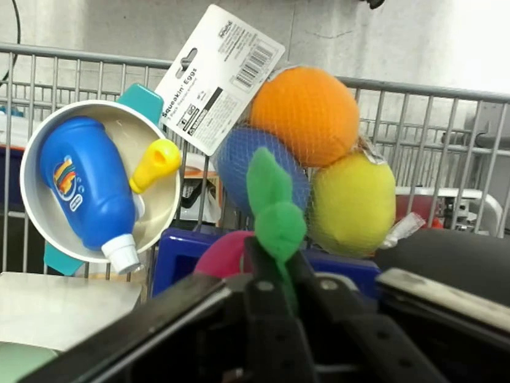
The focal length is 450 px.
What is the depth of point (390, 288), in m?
0.123
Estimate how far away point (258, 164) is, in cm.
17.6
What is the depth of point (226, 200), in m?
0.378
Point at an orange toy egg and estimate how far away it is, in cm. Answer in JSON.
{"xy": [304, 108], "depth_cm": 33.1}
